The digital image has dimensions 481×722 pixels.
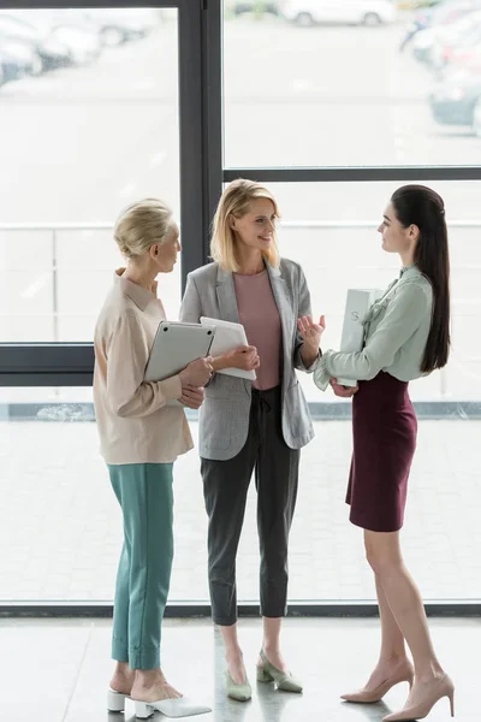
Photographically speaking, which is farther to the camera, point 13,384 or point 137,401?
point 13,384

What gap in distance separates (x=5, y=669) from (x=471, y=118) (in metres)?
2.53

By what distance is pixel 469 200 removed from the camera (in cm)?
690

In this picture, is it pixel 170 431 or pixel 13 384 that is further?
pixel 13 384

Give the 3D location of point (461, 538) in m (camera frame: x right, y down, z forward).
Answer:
(0.84, 0.67, 7.24)

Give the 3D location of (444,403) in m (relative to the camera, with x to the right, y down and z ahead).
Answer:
(0.76, 0.16, 7.15)

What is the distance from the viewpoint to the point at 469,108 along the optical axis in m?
6.80

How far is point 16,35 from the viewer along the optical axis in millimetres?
6692

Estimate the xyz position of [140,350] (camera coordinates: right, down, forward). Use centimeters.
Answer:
(-28, -3, 541)

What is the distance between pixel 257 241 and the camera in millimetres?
5857

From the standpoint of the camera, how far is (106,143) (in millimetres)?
6819

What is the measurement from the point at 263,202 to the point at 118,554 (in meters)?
1.95

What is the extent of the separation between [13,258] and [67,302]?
255 millimetres

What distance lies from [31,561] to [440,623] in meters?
1.58

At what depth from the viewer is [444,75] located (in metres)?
6.77

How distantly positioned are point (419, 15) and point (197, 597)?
232 centimetres

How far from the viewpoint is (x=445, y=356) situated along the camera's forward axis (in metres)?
5.53

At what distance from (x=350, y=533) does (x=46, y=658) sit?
1370 mm

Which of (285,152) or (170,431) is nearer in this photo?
(170,431)

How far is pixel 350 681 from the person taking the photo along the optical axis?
20.2 ft

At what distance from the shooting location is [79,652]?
259 inches
